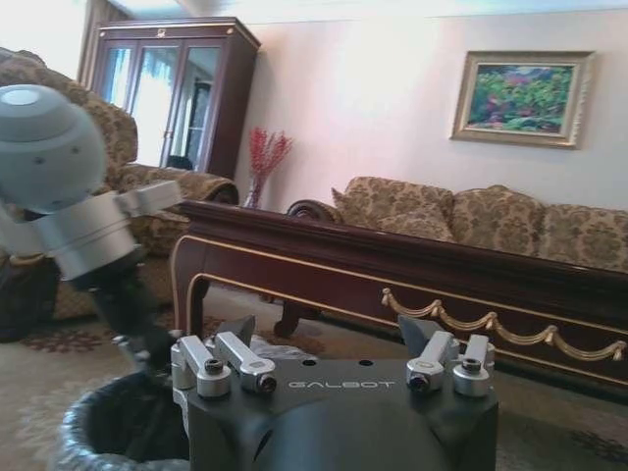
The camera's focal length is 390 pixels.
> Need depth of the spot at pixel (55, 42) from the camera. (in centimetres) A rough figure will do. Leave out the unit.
331
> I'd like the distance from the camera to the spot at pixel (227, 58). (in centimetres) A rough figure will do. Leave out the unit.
312
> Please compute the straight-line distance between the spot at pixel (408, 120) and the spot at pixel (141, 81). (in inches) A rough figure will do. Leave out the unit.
96
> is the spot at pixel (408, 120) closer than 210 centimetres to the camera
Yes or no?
No
